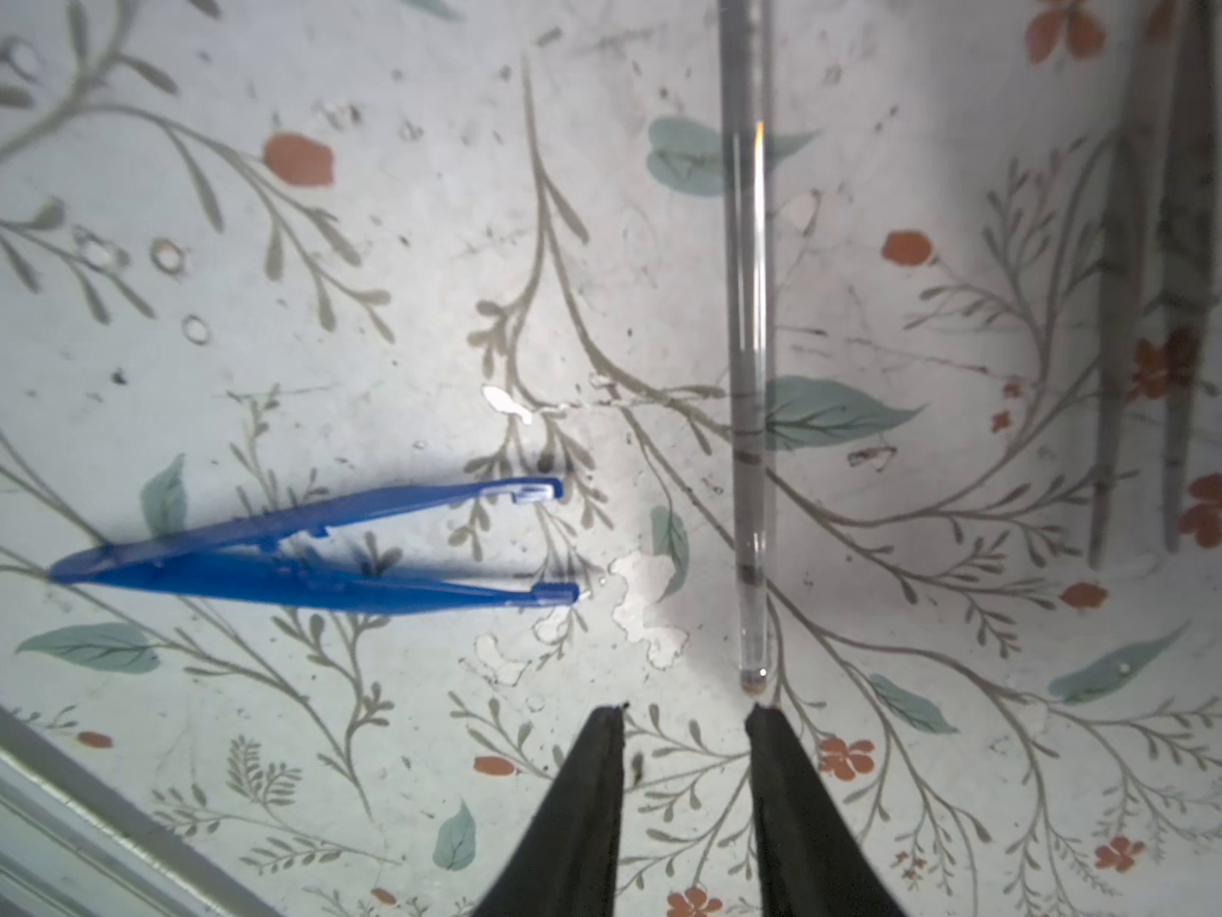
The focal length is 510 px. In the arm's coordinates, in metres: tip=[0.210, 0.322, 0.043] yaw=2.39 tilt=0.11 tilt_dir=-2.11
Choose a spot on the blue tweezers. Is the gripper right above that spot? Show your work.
Blue tweezers: at (181, 565)
Going straight down, the gripper lands at: (685, 639)
Offset right in the picture ≈ -0.104 m
Offset up in the picture ≈ 0.022 m
Picture right, in the arm's axes = (cos(yaw), sin(yaw)) = (cos(2.39), sin(2.39)) = (-0.731, 0.683)
Picture up, in the arm's axes = (-sin(yaw), cos(yaw)) = (-0.683, -0.731)
Move = offset right * picture right + offset up * picture up = -0.104 * (-0.731, 0.683) + 0.022 * (-0.683, -0.731) = (0.061, -0.087) m
New position = tip + move = (0.210, 0.322) + (0.061, -0.087) = (0.271, 0.235) m
Distance to move = sqrt(0.061^2 + (-0.087)^2) = 0.106 m
Lined up (within 0.02 m)? 0.106 >= 0.02, so no
